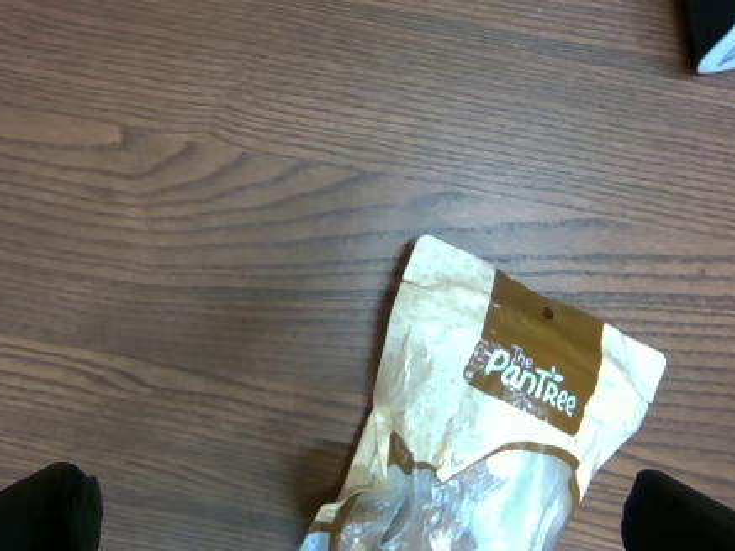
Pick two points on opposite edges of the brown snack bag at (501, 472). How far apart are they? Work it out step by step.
Real size ≈ 11.5 cm
Edges: (368, 422), (577, 501)
Size in pixels = √((577 - 368)² + (501 - 422)²) = 223 px
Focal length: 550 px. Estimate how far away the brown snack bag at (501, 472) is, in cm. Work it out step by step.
Depth = focal length · real size / size in pixels = 550 · 11.5 / 223 = 28.4 cm
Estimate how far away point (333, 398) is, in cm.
29.8
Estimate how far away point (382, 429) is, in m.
0.278
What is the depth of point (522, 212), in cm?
29.7
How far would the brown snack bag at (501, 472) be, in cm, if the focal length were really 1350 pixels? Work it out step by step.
Depth = focal length · real size / size in pixels = 1350 · 11.5 / 223 = 69.6 cm
